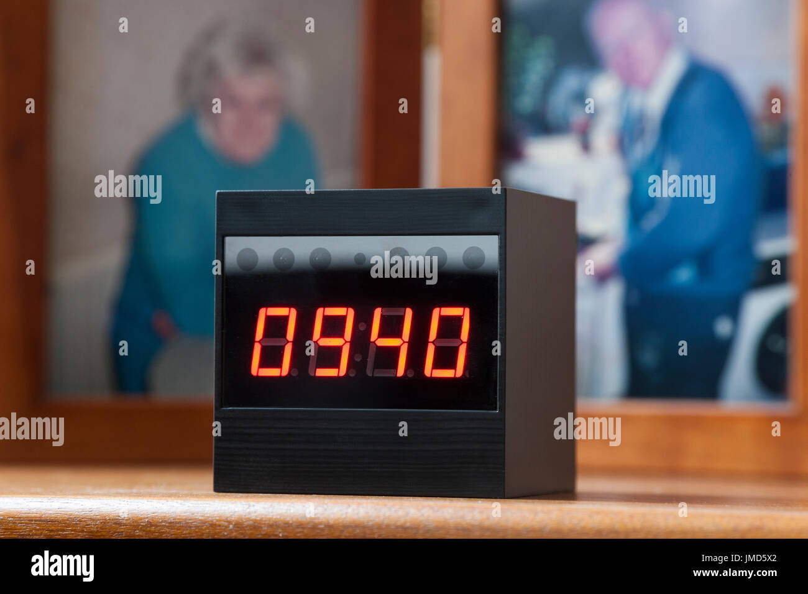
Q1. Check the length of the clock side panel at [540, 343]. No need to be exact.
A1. Measured along its longest side, the clock side panel at [540, 343] is about 82 millimeters.

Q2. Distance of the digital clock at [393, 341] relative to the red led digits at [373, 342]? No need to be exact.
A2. Between the red led digits at [373, 342] and the digital clock at [393, 341], the distance is 6 millimeters.

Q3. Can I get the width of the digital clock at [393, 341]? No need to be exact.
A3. Side to side, the width of the digital clock at [393, 341] is about 81 millimeters.

